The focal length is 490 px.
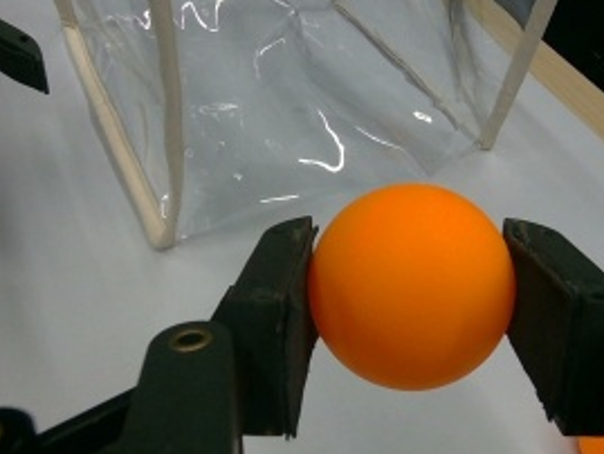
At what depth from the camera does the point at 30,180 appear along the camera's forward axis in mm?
281

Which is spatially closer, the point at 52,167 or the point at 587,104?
the point at 52,167

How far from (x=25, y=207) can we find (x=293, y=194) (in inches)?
5.46

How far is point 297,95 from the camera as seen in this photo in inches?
13.85

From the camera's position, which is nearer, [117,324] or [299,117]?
[117,324]

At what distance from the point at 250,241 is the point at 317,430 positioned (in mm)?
105

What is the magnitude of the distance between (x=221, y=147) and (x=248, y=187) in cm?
3.6

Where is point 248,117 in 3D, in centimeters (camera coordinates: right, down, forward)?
(-3.4, -7.2, 33.1)

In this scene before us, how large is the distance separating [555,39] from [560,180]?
133.2 centimetres

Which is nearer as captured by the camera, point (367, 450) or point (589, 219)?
point (367, 450)

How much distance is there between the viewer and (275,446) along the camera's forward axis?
0.21m

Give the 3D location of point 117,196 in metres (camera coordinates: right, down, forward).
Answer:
(-0.099, -0.016, 0.281)

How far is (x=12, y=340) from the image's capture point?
22.7 centimetres

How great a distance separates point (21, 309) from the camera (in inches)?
9.31

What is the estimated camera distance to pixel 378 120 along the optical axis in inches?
13.69

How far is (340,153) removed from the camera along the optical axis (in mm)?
321

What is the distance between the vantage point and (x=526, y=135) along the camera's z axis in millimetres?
359

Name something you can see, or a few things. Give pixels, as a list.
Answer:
- orange ball (409,284)
